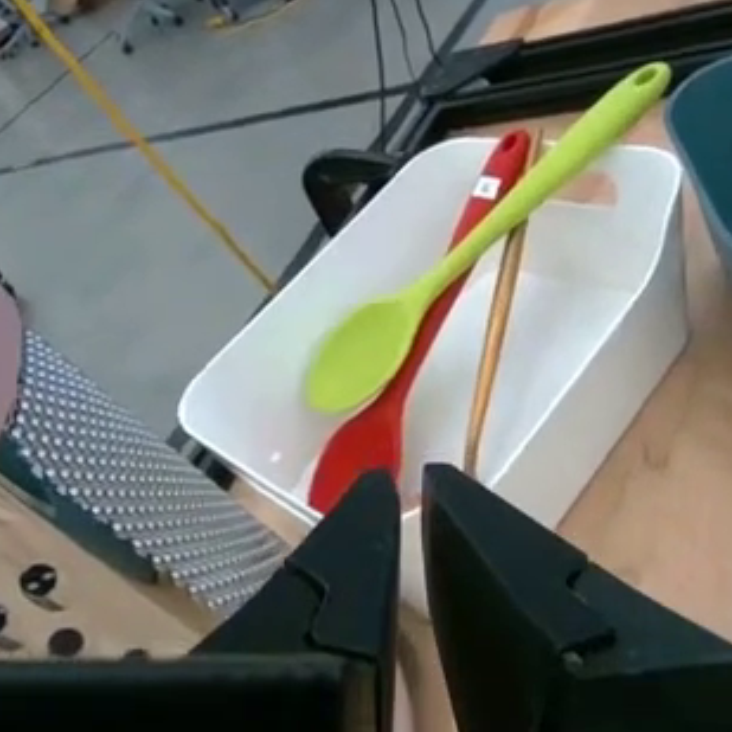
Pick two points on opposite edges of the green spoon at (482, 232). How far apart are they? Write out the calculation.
Real size ≈ 20.5 cm
Edge pixels: (310, 405), (652, 63)
Size in the image = √((652 - 310)² + (405 - 63)²) = 484 px
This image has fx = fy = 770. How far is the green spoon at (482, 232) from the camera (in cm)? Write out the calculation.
Distance from the camera = focal length × real size / size in the image = 770 × 20.5 / 484 = 32.6 cm
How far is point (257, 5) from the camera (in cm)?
413.0
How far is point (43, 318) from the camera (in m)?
2.71
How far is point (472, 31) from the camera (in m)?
2.75
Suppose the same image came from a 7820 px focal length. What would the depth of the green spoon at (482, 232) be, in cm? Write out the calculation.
Distance from the camera = focal length × real size / size in the image = 7820 × 20.5 / 484 = 331.2 cm
